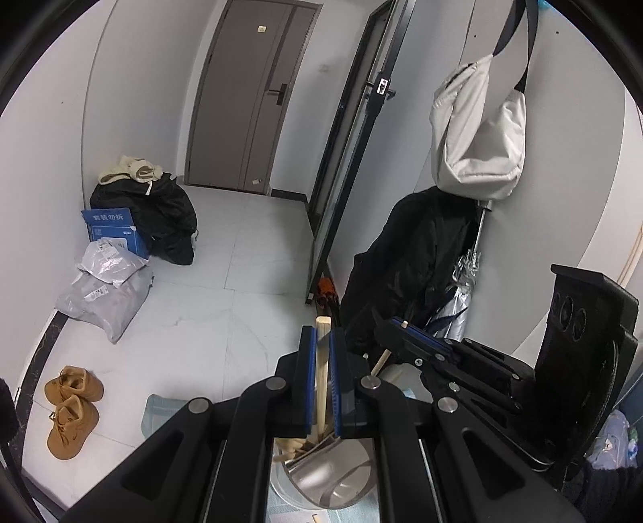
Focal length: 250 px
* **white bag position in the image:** <482, 133>
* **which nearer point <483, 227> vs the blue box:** Point <483, 227>
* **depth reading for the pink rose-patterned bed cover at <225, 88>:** Not in view
